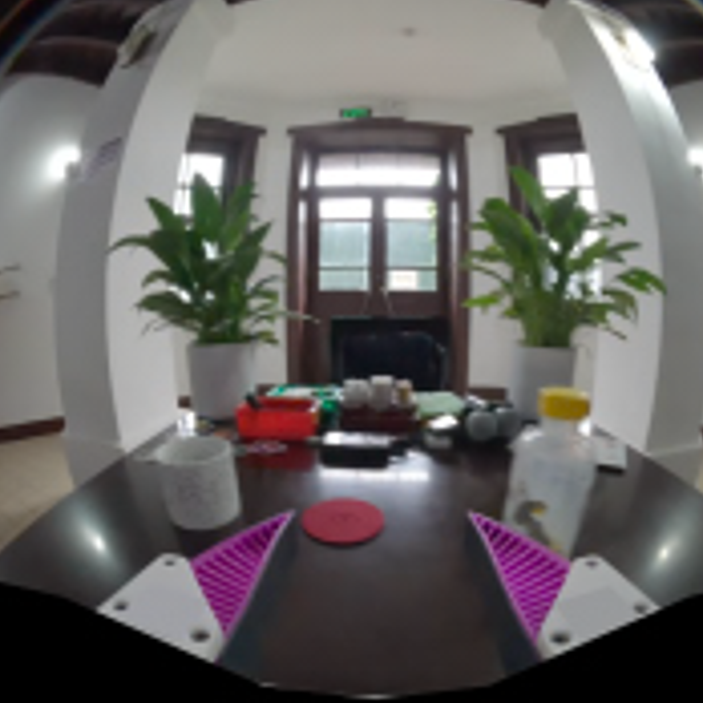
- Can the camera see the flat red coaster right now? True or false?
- True.
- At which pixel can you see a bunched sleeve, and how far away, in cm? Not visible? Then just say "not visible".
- not visible
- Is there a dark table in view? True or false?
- True.
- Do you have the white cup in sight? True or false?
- True.
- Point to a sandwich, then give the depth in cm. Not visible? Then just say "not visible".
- not visible
